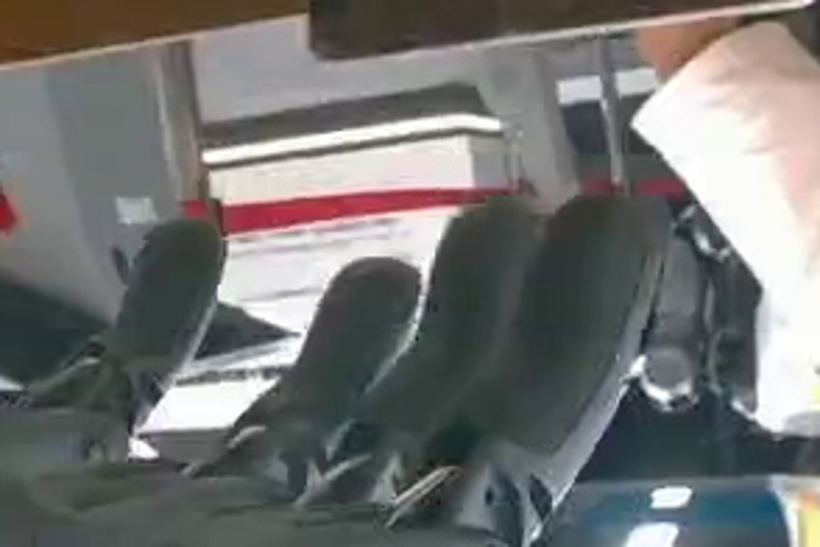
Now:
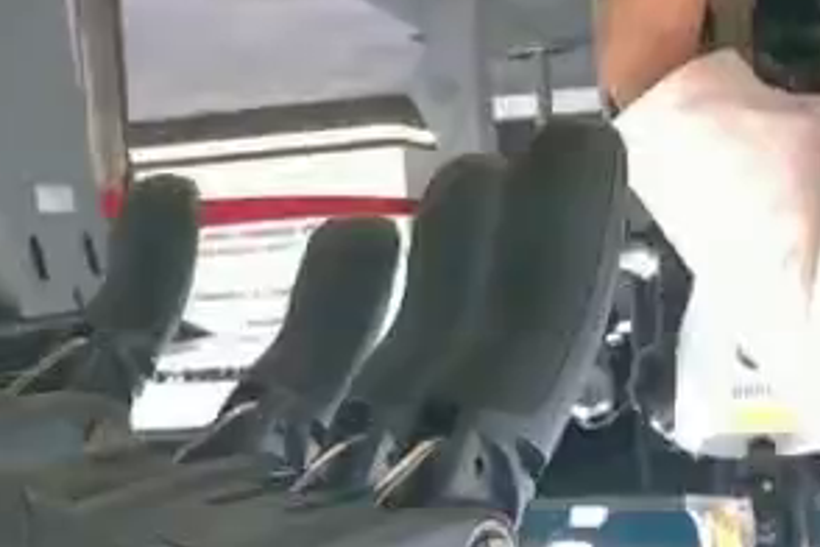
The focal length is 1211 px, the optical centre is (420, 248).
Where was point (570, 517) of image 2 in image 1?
[652, 500]
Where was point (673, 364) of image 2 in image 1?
[753, 345]
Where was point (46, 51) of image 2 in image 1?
[119, 65]
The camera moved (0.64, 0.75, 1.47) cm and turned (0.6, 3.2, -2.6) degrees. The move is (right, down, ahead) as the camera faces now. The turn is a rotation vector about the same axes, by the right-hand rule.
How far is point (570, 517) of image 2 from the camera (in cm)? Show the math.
In image 1: (652, 500)
Lens distortion: small
Without the rotation = (652, 500) rotated by (-0.6, -3.2, 2.6) degrees = (571, 520)
Parallax in y = 520 - 517 = 3 px, too small to triangulate
Estimated depth: about 582.6 cm
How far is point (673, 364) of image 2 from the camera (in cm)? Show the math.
In image 1: (753, 345)
Lens distortion: small
Without the rotation = (753, 345) rotated by (-0.6, -3.2, 2.6) degrees = (677, 370)
Parallax in y = 370 - 364 = 6 px, too small to triangulate
Estimated depth: about 209.0 cm
